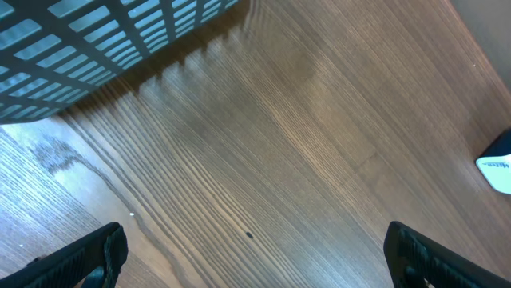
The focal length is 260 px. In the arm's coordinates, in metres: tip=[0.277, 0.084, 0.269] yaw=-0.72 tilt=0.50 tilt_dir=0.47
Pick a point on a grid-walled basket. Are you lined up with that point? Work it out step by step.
Grid-walled basket: pixel (73, 41)
Spot straight below the gripper: (215, 168)
Offset right in the picture ≈ -0.108 m
Offset up in the picture ≈ 0.105 m
Picture right, in the arm's axes = (cos(yaw), sin(yaw)) = (cos(-0.72), sin(-0.72)) = (0.752, -0.659)
Picture up, in the arm's axes = (-sin(yaw), cos(yaw)) = (0.659, 0.752)
Move = offset right × picture right + offset up × picture up = -0.108 × (0.752, -0.659) + 0.105 × (0.659, 0.752) = (-0.012, 0.150) m
Target = tip + move = (0.277, 0.084) + (-0.012, 0.150) = (0.265, 0.234) m
Length of the move = √((-0.012)² + 0.150²) = 0.150 m
Lined up (within 0.02 m)? 0.150 ≥ 0.02, so no
